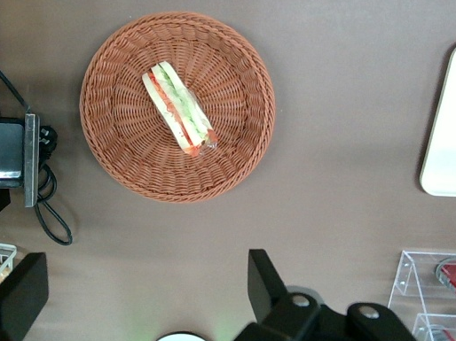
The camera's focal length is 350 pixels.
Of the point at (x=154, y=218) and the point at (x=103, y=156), the point at (x=103, y=156) is higher.
